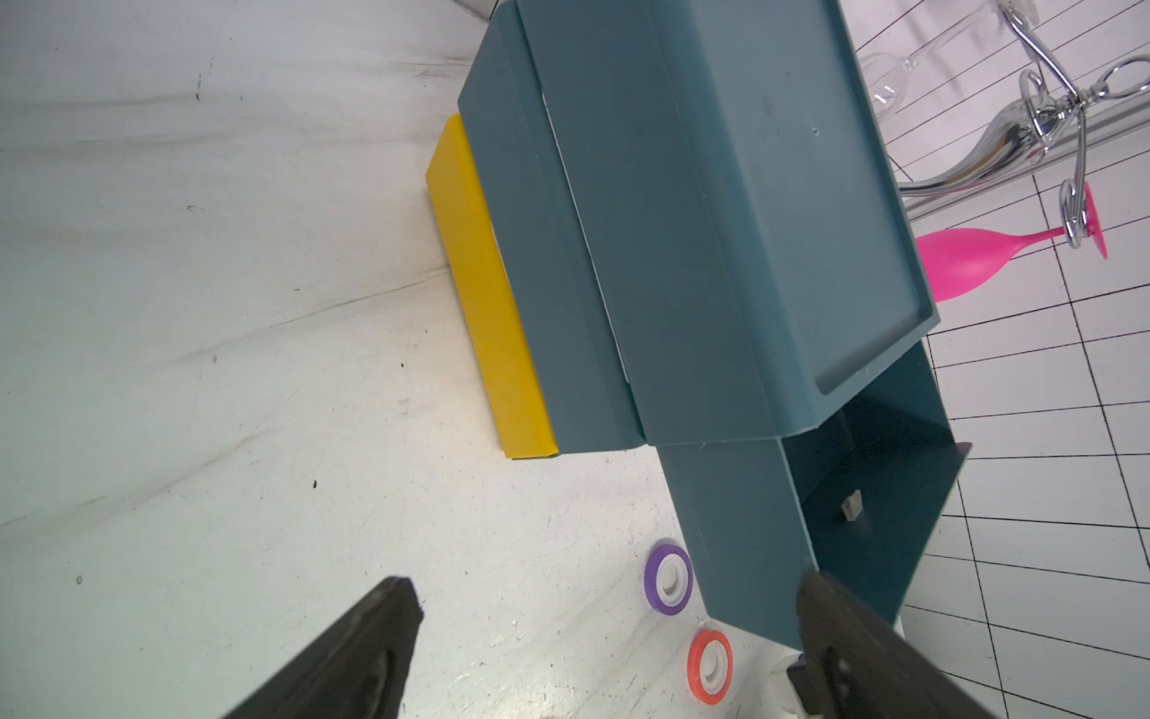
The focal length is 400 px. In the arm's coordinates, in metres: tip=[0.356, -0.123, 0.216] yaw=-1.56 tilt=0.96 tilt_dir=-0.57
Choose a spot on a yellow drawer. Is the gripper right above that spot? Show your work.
Yellow drawer: at (492, 299)
Spot straight below the gripper: (390, 527)
Error right in the image ≈ 0.026 m
Error up in the image ≈ 0.125 m
Image right, in the arm's axes = (cos(yaw), sin(yaw)) = (cos(-1.56), sin(-1.56)) = (0.011, -1.000)
Image up, in the arm's axes = (-sin(yaw), cos(yaw)) = (1.000, 0.011)
Move = error right × image right + error up × image up = 0.026 × (0.011, -1.000) + 0.125 × (1.000, 0.011) = (0.125, -0.025) m
Target = tip + move = (0.356, -0.123) + (0.125, -0.025) = (0.481, -0.148) m
Length of the move = √(0.125² + (-0.025)²) = 0.127 m
Lined up (within 0.02 m)? 0.127 ≥ 0.02, so no
